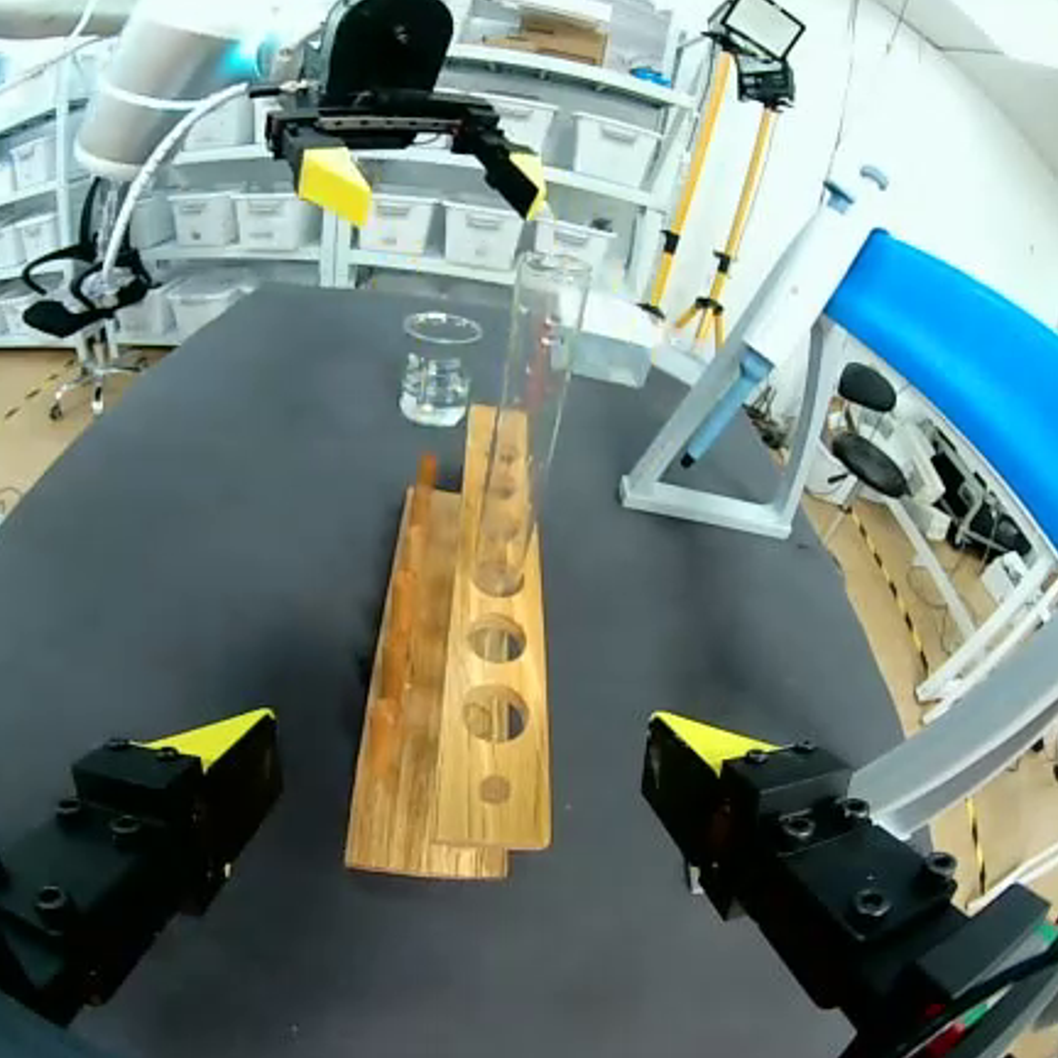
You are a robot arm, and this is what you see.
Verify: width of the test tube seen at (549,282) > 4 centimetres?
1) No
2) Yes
1)
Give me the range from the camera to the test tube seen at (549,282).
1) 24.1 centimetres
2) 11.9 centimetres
2)
